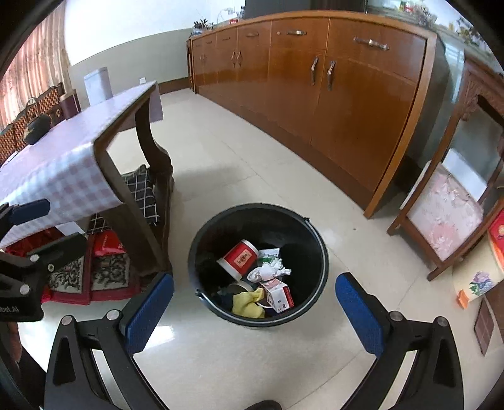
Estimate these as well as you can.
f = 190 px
black bin visible?
Yes
depth of the red cup
(in millimetres) Digits only.
407
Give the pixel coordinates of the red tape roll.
Not in the image
